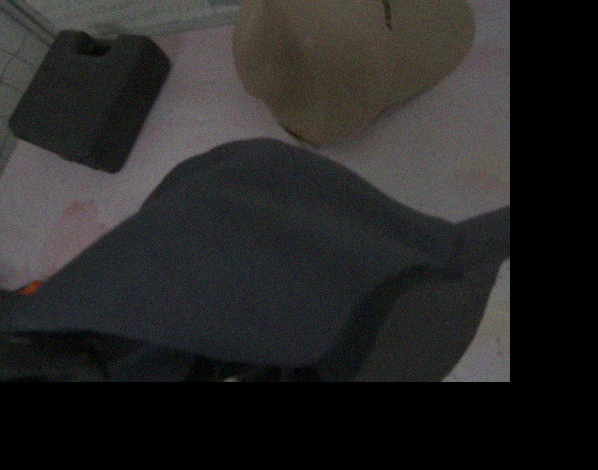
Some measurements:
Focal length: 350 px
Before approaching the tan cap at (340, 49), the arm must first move 8.3 cm to the right and 2.7 cm up.
